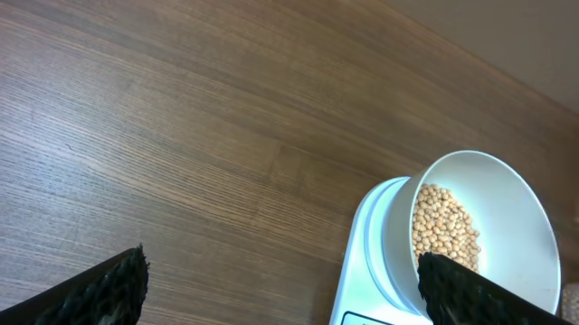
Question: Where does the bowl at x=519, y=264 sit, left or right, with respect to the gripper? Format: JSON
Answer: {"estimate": "right"}

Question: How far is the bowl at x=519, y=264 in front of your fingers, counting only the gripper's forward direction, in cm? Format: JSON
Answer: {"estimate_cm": 14.5}

